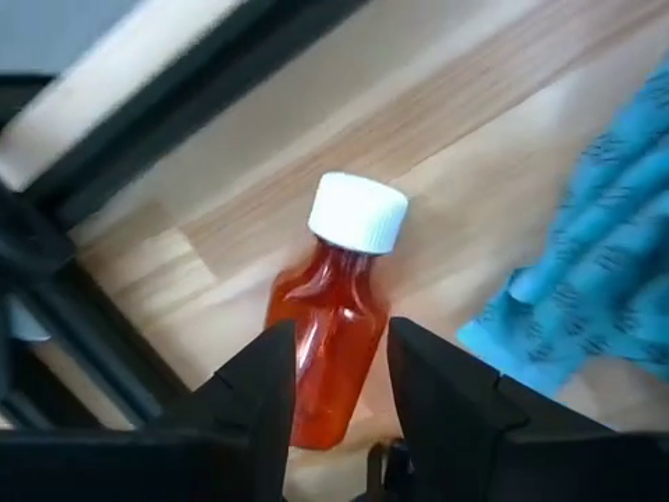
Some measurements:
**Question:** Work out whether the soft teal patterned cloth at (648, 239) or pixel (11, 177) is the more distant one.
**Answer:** Pixel (11, 177).

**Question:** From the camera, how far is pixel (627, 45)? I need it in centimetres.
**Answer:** 14.6 centimetres.

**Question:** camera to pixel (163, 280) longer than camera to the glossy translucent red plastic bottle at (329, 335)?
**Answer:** Yes.

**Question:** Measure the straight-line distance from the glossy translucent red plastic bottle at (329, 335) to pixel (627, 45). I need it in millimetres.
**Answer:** 131 millimetres.

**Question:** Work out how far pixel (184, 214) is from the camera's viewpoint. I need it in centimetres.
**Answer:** 17.7 centimetres.

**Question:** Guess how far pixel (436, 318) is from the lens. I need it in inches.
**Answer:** 7.3 inches.

